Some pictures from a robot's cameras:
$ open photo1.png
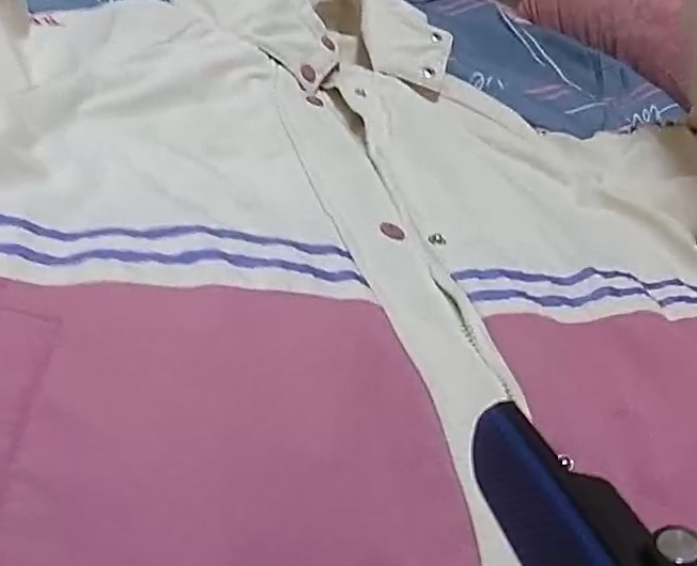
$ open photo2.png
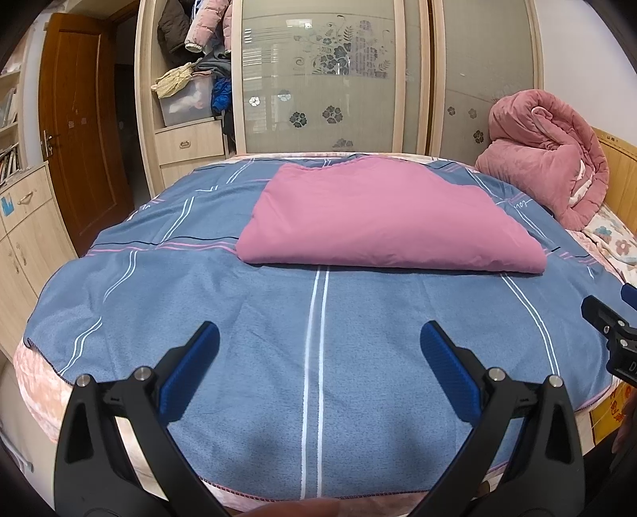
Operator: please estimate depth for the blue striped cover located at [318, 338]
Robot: Around 24.2cm.
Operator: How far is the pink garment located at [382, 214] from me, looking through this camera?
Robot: Around 34.3cm.
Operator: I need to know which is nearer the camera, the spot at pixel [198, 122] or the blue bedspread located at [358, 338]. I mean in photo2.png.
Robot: The blue bedspread located at [358, 338].
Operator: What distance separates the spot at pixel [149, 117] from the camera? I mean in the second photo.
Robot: Around 97.1cm.
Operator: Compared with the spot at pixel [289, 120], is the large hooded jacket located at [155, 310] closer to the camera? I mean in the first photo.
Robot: Yes.
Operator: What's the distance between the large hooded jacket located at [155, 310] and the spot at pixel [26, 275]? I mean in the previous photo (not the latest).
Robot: Around 5.1cm.
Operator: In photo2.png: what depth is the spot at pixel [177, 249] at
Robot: Around 34.8cm.
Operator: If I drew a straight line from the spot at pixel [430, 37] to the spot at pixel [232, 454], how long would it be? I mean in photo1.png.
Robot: Around 47.0cm.
